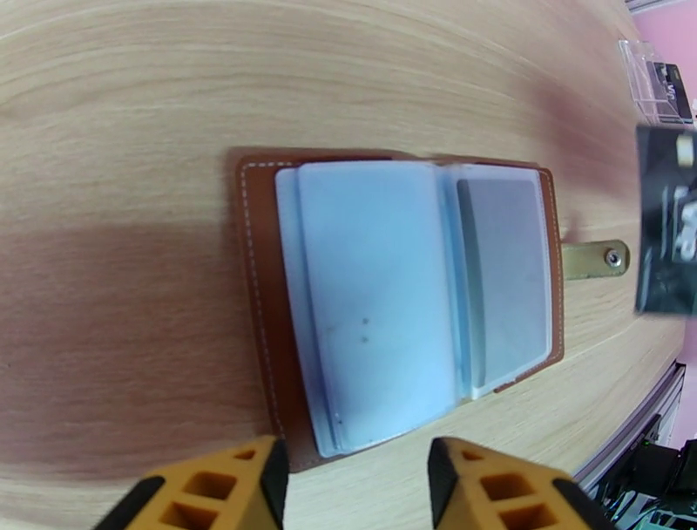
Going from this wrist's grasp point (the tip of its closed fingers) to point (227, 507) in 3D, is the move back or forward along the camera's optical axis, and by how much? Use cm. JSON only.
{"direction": "back", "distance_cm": 3.4}

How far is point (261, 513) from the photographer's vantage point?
68 millimetres

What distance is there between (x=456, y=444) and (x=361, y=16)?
16.2 cm

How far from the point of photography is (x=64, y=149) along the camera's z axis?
8.4cm

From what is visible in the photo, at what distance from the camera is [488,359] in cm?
14.2

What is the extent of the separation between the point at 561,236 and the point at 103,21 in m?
0.249

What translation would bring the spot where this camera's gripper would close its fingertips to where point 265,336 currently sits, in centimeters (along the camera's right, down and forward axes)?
(-2.8, -2.9, 1.7)

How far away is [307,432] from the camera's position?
0.113 metres

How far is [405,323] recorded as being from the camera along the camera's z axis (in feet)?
0.405

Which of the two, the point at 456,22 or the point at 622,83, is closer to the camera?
the point at 456,22

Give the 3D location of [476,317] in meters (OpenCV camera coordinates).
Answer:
(0.049, 0.018, 0.138)

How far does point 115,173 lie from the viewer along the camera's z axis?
9.3cm

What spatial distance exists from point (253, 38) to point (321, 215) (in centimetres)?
7.4

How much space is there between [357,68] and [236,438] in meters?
0.144

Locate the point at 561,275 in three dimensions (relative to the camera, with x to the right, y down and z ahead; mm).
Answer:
(111, 1, 170)

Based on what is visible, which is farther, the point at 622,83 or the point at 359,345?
the point at 622,83

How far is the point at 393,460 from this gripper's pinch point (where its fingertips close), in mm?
58

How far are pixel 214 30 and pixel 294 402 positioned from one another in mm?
134

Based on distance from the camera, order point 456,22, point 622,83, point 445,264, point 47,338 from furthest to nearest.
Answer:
point 622,83 > point 456,22 > point 445,264 > point 47,338

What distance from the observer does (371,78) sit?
5.15 inches

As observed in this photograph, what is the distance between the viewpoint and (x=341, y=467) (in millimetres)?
127

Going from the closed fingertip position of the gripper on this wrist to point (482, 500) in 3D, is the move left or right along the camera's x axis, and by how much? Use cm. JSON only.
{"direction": "right", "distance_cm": 2.4}

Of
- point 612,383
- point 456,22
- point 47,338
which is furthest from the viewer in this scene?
point 612,383

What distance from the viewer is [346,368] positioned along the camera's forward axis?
0.115m

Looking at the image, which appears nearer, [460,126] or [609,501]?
[460,126]

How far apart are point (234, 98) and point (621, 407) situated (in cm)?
37.4

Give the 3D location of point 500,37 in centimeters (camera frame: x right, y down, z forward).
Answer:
(8.8, -13.9, 16.7)
